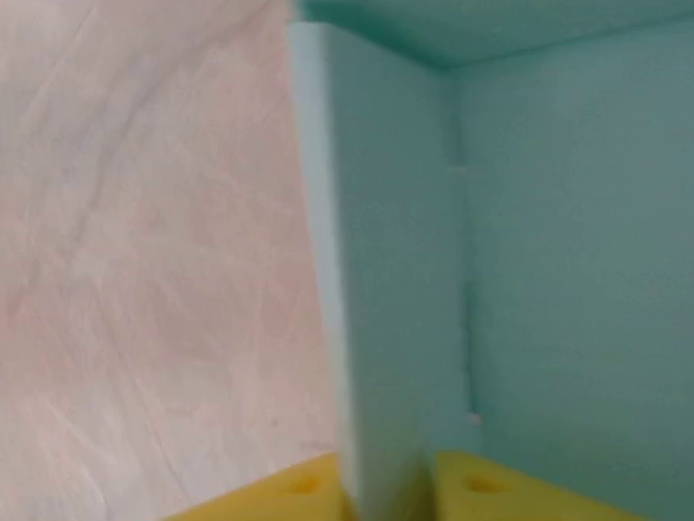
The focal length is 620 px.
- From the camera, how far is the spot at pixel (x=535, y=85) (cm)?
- ~10.4 cm
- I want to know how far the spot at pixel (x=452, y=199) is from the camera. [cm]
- ~10.9 cm
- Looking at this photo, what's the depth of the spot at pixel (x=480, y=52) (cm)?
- ~10.4 cm
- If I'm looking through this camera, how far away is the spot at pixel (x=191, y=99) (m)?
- ~0.172 m
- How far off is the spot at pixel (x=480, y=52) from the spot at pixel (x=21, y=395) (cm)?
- ~22.1 cm
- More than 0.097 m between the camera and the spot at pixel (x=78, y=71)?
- Yes
